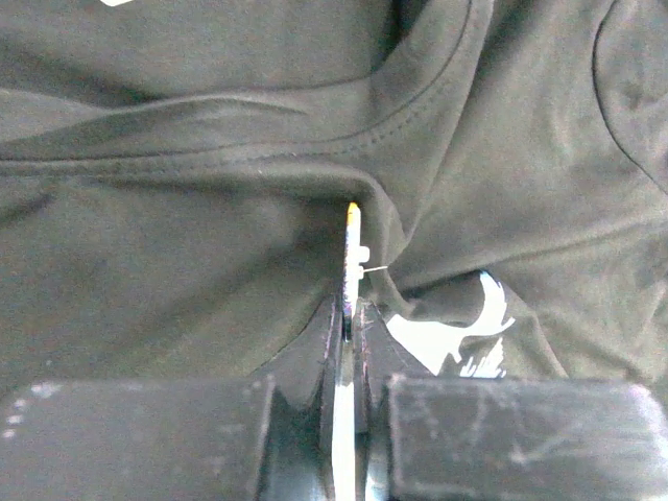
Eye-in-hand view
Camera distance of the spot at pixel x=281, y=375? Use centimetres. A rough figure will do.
Estimated at 8 centimetres.
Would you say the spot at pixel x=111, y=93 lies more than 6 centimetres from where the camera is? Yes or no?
yes
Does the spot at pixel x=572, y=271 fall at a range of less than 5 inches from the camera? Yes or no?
no
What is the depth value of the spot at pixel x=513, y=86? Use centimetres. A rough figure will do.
It's roughly 17 centimetres from the lens.
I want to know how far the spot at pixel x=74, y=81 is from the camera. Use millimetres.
The depth is 108 millimetres.
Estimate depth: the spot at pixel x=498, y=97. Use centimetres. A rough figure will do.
Approximately 17 centimetres.
